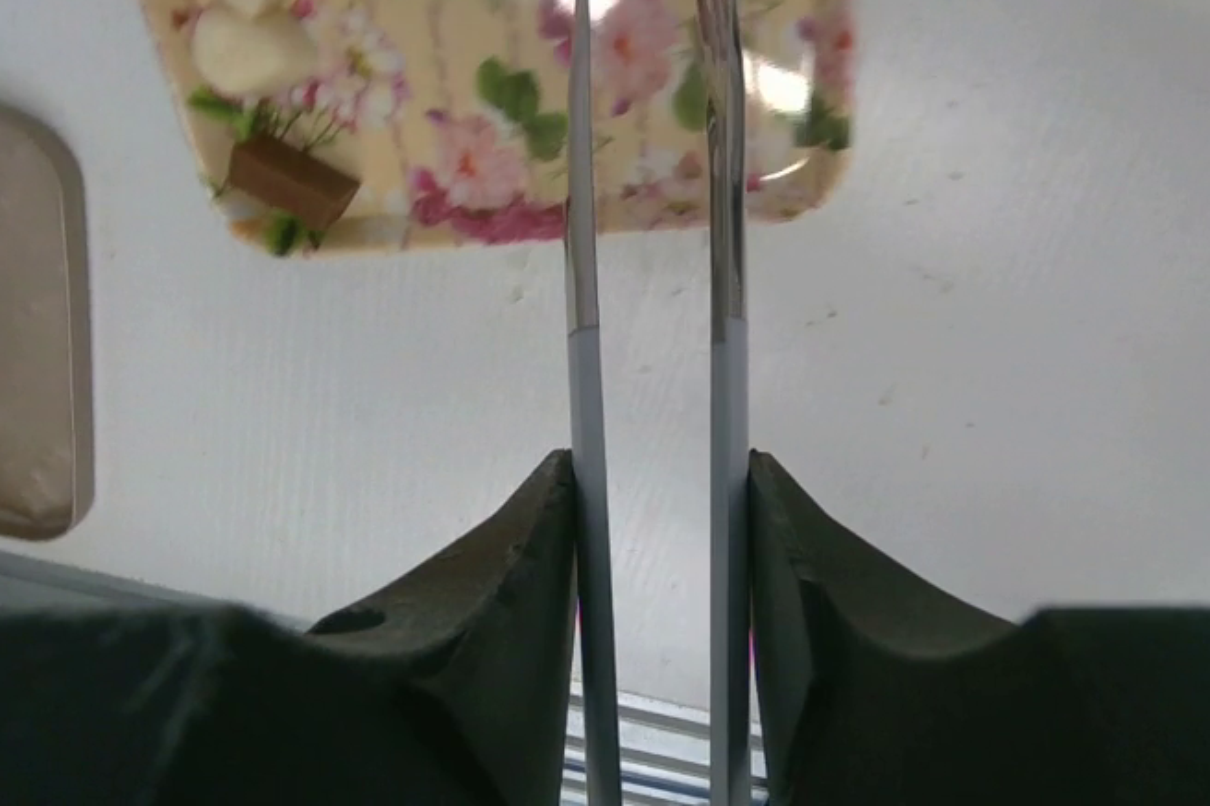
How much is the width of the chocolate? In centimetres, please.
Answer:
2.0cm
How far is the chocolate at column 294, row 183 from the rectangular floral-print tray at column 428, row 2?
a. 2.4cm
b. 7.2cm
c. 4.1cm
Answer:
b
